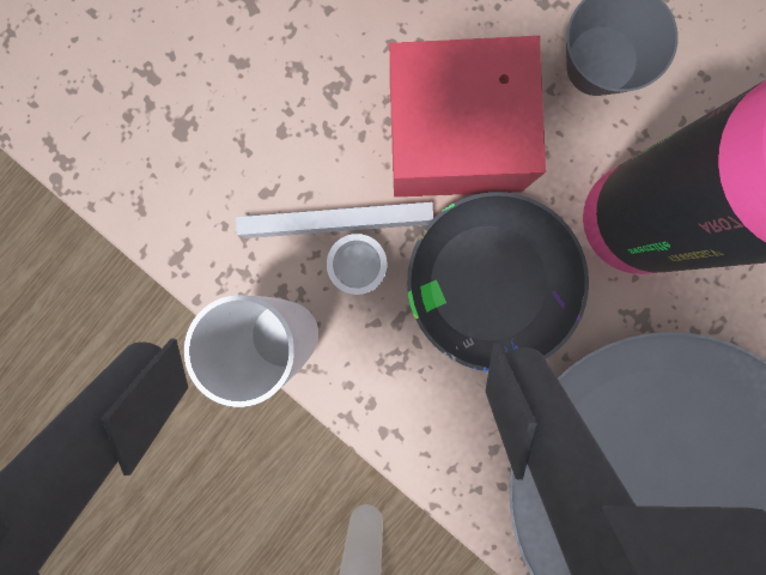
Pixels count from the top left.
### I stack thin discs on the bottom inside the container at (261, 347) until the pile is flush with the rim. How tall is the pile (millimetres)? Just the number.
64

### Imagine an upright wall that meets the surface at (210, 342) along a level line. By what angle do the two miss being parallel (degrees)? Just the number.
1

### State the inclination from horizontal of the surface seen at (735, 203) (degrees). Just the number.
89

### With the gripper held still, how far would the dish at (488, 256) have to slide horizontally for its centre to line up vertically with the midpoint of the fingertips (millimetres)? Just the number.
72

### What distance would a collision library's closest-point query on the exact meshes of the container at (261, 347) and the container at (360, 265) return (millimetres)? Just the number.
21

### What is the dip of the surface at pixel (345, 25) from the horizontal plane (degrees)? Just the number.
0

